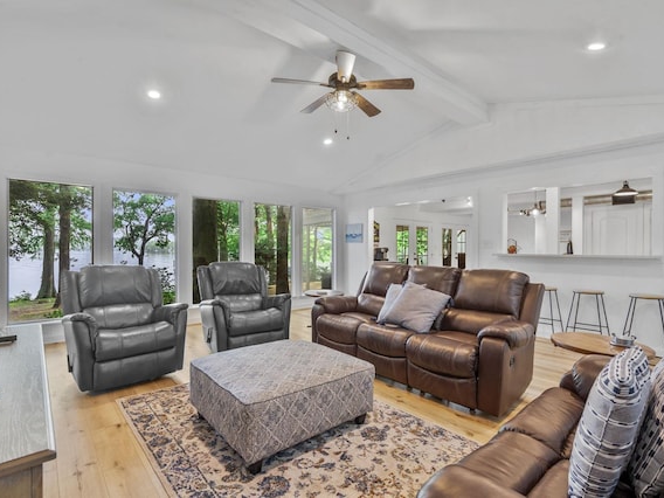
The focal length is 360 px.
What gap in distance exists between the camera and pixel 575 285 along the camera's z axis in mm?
4462

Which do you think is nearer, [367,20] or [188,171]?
[367,20]

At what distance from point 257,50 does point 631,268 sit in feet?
15.3

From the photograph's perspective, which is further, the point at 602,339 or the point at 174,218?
the point at 174,218

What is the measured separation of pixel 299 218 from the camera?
7.05 m

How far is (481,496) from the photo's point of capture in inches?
35.6

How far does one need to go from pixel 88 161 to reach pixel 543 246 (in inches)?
305

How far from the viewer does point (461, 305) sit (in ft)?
10.8

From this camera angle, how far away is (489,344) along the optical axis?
2465mm

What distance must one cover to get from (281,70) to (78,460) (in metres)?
3.61

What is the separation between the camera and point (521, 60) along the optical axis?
319 centimetres

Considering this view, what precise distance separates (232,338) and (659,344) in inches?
182

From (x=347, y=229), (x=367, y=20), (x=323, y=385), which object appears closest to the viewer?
(x=323, y=385)

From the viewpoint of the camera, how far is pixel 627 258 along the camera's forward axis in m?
4.00

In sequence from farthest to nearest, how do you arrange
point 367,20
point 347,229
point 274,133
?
1. point 347,229
2. point 274,133
3. point 367,20

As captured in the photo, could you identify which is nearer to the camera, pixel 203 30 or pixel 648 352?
pixel 648 352

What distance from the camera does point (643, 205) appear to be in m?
6.05

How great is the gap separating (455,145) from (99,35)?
4.44 m

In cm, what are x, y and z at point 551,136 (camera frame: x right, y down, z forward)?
(268, -138, 434)

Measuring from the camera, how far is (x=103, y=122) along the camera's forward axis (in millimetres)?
4167

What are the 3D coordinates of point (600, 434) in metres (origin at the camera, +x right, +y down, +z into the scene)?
(0.73, 0.51, 0.97)

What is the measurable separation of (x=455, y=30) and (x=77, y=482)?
12.5ft

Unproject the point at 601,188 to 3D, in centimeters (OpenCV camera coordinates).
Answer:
(421, -94, 553)
